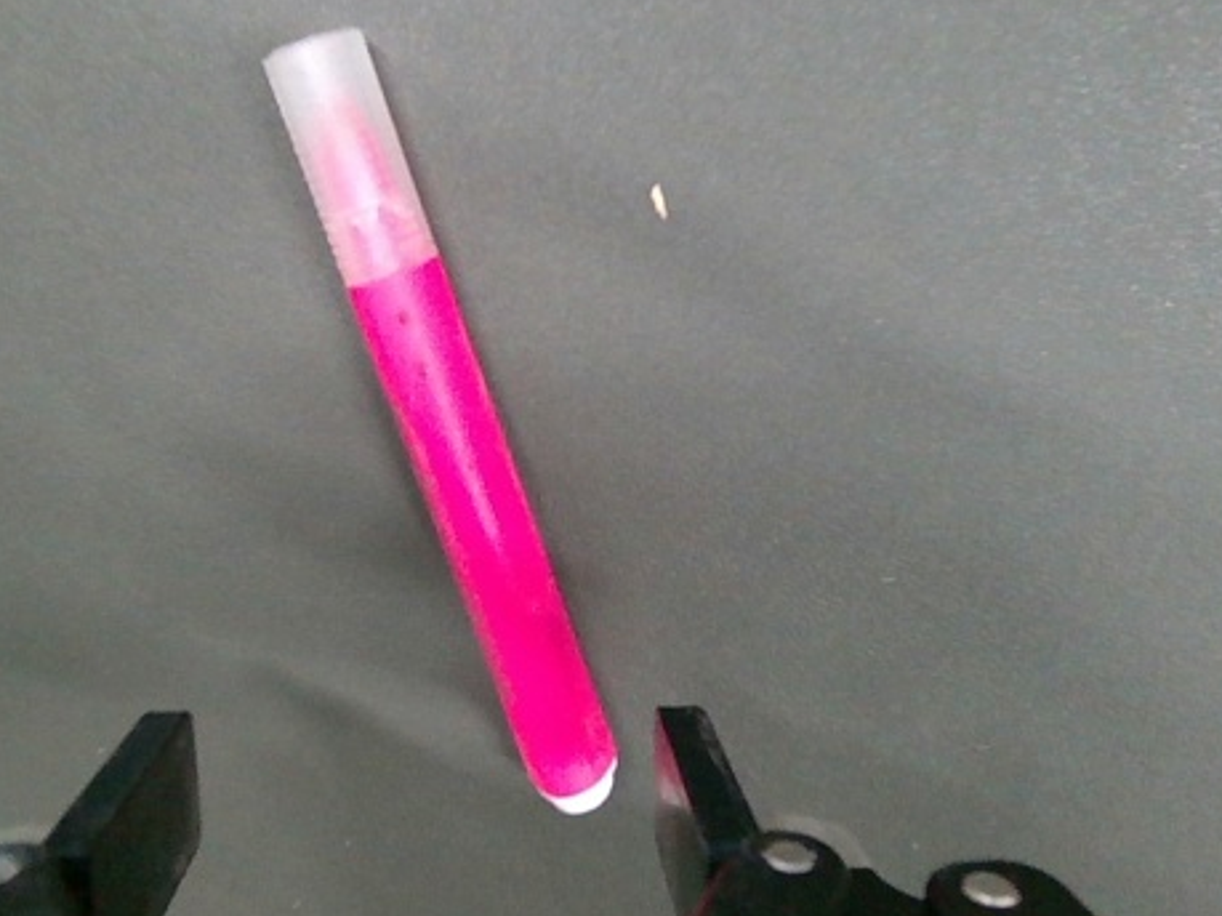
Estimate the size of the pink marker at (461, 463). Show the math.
Actual size: about 13.2 cm
Edges: (308, 37), (587, 811)
Size in pixels = sqrt((587 - 308)^2 + (811 - 37)^2) = 823 px
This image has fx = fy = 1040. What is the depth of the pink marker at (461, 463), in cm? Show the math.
Distance = focal length * actual size / size in pixels = 1040 * 13.2 / 823 = 16.7 cm
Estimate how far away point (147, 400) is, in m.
0.172
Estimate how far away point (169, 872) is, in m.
0.143
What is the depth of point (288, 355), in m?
0.168
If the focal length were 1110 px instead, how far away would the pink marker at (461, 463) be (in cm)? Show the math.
Distance = focal length * actual size / size in pixels = 1110 * 13.2 / 823 = 17.8 cm
